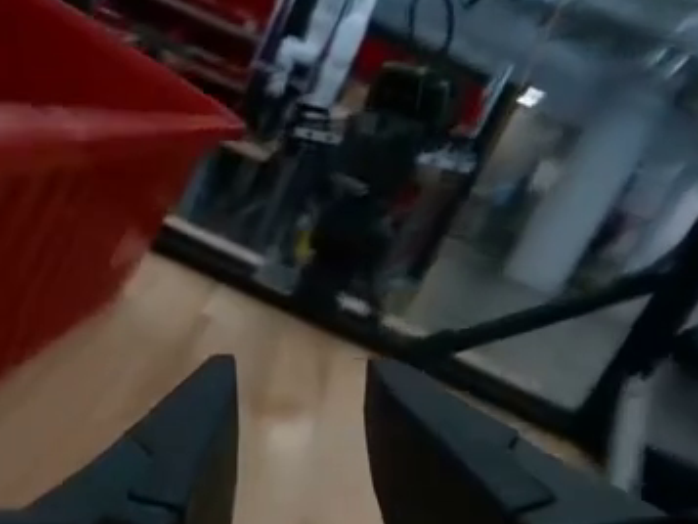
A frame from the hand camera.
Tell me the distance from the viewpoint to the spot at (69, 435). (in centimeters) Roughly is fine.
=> Roughly 36 centimeters
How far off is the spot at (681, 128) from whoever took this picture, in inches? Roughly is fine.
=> Roughly 198 inches
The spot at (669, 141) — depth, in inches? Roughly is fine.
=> Roughly 199 inches
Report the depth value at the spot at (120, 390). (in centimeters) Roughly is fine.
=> Roughly 43 centimeters
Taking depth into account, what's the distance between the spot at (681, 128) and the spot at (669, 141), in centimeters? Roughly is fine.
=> Roughly 12 centimeters
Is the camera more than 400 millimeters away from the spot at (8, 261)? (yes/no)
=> No
